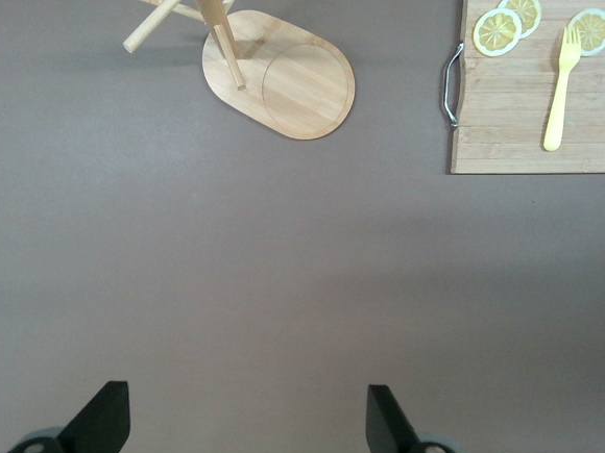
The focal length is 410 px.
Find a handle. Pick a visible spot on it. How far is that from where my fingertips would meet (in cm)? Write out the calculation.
Where the fingertips would meet: pixel (249, 407), depth ≈ 16.4 cm
Handle: pixel (555, 124), depth ≈ 55.4 cm
Ahead = object depth − fingertip depth = 55.4 − 16.4 = 39.0 cm
Right of the fingertips ≈ 39.9 cm
Down from the fingertips ≈ -24.2 cm
Straight-line distance = √(ahead² + right² + down²) = √(39.0² + 39.9² + (-24.2)²) = 60.8 cm
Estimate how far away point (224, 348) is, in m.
0.644
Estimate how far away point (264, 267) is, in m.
0.618
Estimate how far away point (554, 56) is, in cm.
54.2
